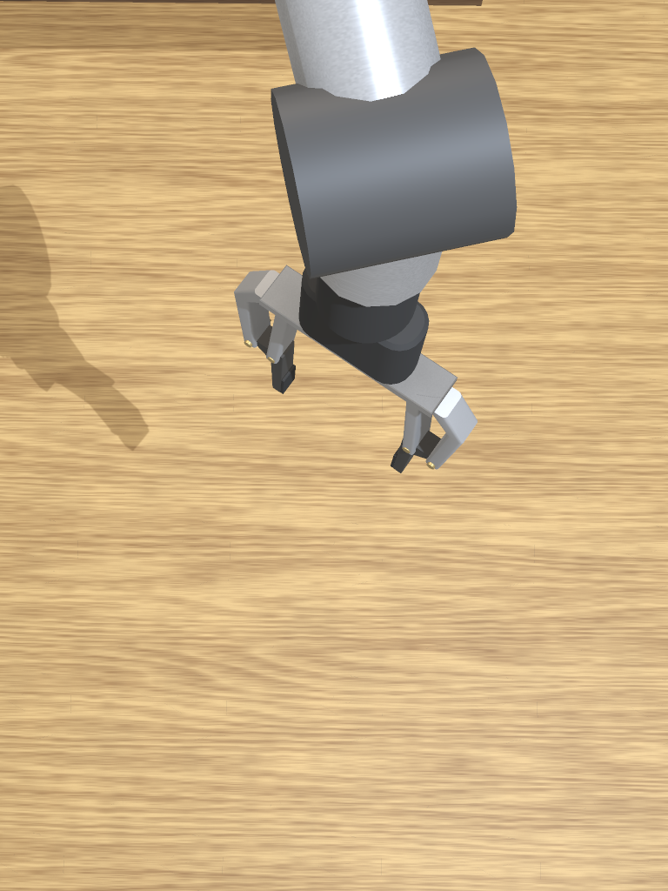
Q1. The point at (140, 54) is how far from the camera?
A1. 6.1 feet

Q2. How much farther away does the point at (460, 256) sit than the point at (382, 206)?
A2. 4.2 feet

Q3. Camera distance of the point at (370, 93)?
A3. 1.7 feet

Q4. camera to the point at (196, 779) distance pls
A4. 5.5 feet

